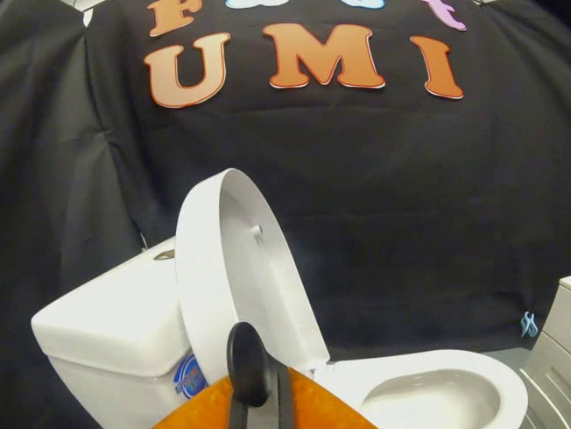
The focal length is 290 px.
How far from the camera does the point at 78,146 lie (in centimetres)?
85.2

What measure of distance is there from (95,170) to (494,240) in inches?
63.64

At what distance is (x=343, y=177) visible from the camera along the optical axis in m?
0.962

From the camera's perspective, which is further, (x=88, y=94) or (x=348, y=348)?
(x=348, y=348)

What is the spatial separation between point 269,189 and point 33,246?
2.826 feet

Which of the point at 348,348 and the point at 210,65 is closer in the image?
the point at 210,65

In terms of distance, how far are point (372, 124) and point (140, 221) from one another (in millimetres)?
946

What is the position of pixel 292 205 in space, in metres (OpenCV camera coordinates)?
(0.026, -0.036, 0.994)

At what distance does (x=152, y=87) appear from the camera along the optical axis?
0.921 metres

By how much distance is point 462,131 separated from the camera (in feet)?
2.958

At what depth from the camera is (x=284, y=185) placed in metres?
0.981

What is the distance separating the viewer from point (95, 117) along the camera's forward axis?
2.979 ft

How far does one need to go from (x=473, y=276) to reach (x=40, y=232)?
1.675 meters

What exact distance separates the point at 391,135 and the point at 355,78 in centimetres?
26.3

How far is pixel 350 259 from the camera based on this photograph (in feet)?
3.368

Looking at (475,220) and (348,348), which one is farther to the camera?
(348,348)

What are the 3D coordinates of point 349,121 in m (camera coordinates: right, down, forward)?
(0.220, -0.368, 0.920)

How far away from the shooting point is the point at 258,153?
0.964m

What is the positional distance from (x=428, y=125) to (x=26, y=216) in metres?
1.432

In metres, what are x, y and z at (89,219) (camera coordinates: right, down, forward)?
(-0.714, -0.008, 0.883)

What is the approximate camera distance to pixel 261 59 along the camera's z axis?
885 millimetres
